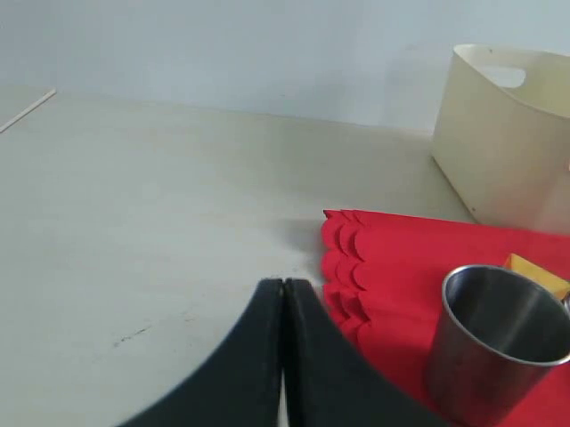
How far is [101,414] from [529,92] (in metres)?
0.615

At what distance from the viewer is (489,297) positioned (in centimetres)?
26.9

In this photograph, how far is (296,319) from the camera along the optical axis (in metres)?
0.093

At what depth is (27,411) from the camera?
0.259m

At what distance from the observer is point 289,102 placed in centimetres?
66.4

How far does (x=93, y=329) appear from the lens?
0.311 m

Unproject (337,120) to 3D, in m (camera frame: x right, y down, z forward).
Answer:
(0.083, -0.113, 0.676)

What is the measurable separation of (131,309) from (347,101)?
1.478ft

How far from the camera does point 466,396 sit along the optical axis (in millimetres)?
241

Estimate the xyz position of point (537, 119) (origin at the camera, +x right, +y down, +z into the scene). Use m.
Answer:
(0.221, -0.065, 0.385)

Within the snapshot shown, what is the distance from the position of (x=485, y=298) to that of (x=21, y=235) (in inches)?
14.71

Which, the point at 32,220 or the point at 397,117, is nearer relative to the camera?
the point at 32,220

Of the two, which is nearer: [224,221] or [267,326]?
[267,326]

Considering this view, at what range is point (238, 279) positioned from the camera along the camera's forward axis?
365 mm

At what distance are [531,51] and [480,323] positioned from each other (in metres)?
0.444

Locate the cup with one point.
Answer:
(494,342)

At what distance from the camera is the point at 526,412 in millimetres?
268

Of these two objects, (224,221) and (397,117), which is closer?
(224,221)
